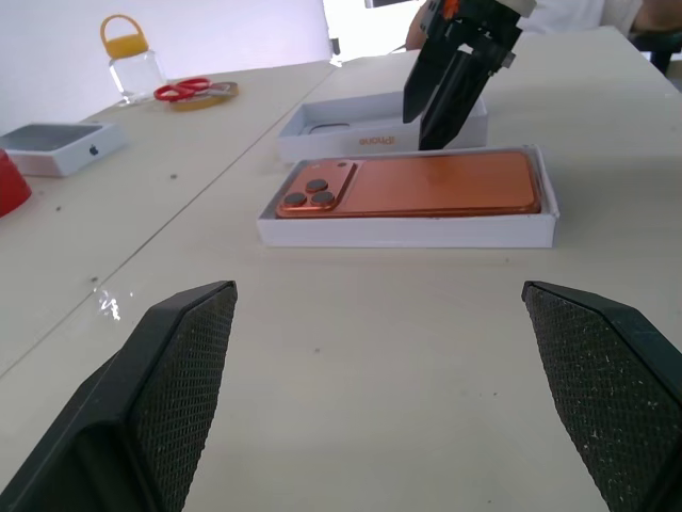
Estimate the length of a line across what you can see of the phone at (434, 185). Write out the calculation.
Physical size ≈ 15.6 cm
Edges: (286, 192), (535, 181)
Size in pixels = √((535 - 286)² + (192 - 181)²) = 249 px
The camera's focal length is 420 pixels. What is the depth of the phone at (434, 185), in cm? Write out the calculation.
Distance = focal length · physical size / size in pixels = 420 · 15.6 / 249 = 26.3 cm
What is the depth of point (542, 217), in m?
0.218
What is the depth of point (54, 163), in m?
0.456
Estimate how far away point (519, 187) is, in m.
0.241
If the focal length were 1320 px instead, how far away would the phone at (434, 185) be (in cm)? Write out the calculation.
Distance = focal length · physical size / size in pixels = 1320 · 15.6 / 249 = 82.7 cm
